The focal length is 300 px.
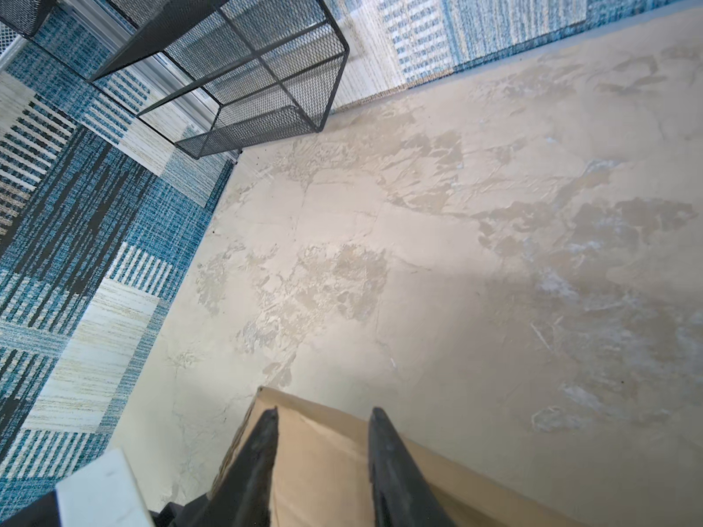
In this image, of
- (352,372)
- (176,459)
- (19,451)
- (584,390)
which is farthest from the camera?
(19,451)

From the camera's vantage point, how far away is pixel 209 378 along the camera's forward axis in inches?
15.60

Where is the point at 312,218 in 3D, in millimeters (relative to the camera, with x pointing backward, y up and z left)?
(-419, 61, 59)

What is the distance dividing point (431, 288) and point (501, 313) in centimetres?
6.0

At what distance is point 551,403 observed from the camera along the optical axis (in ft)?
0.70

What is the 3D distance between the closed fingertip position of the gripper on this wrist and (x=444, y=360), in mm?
187

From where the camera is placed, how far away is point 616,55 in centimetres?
28.9

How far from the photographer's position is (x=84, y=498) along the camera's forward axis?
9.0 centimetres

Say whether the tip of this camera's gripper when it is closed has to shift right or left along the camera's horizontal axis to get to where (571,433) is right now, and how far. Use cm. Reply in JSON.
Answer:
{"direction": "right", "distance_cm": 14.8}

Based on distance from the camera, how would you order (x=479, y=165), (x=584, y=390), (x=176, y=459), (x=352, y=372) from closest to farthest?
(x=584, y=390) → (x=352, y=372) → (x=479, y=165) → (x=176, y=459)

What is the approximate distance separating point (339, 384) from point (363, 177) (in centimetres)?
24.3

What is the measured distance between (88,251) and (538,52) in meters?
0.72

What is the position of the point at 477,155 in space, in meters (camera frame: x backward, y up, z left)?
(-0.321, 0.105, -0.128)

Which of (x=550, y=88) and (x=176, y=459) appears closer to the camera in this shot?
(x=550, y=88)

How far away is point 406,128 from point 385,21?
130 mm

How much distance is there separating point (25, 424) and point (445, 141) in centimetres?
74.8

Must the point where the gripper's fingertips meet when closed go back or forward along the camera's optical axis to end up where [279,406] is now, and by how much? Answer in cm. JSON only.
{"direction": "forward", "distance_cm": 4.6}

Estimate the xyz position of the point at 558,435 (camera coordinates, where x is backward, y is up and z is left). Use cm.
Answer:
(-20.6, -10.3, -13.1)

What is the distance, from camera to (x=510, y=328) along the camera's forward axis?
0.24 m

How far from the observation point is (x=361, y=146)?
0.42m

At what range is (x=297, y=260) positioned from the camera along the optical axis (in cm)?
39.9

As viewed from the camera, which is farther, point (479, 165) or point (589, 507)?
point (479, 165)

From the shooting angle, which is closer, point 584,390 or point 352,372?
point 584,390

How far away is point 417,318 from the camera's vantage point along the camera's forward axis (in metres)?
0.28

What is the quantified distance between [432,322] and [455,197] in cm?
12.4

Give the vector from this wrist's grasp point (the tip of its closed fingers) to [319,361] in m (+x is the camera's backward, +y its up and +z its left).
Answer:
(-0.224, -0.049, 0.026)

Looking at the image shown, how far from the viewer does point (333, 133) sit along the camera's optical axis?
1.562ft
